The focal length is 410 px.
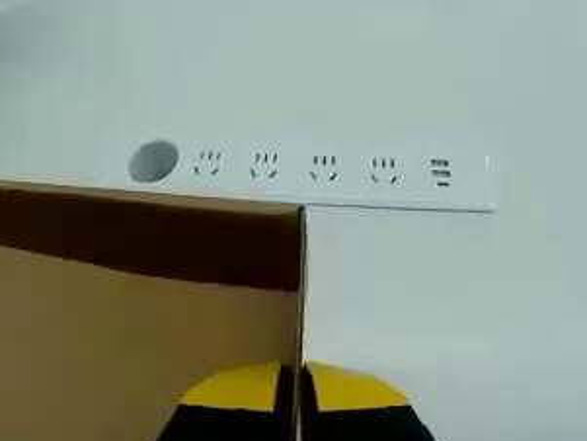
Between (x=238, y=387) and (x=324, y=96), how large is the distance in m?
0.27

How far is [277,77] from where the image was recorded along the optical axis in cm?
34.4

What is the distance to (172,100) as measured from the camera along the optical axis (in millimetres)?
335

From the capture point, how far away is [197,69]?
35.7 cm

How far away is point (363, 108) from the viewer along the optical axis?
317 millimetres

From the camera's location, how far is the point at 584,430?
17.3 centimetres

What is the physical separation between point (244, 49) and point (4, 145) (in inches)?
10.11

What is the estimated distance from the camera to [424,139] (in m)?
0.30

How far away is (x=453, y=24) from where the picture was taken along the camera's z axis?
1.267 ft

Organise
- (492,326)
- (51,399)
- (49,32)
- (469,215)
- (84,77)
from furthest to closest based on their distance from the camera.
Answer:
(49,32) > (84,77) > (469,215) > (492,326) > (51,399)

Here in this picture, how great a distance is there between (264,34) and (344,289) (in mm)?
278

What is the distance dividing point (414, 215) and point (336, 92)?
0.429 feet

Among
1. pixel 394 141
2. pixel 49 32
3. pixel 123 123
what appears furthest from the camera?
pixel 49 32

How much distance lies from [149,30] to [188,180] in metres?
0.24

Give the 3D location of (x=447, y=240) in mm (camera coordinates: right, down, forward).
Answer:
(98, 14, 249)

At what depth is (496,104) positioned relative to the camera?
31.5 cm

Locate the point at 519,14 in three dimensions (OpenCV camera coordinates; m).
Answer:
(0.282, -0.245, 0.403)

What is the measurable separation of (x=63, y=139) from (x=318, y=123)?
0.735 feet

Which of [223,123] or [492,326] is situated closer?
[492,326]

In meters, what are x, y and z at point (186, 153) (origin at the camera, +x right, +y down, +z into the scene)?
(-0.081, -0.050, 0.300)

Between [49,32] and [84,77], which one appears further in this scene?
[49,32]

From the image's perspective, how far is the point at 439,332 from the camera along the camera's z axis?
0.22 meters

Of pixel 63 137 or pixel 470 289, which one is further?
pixel 63 137
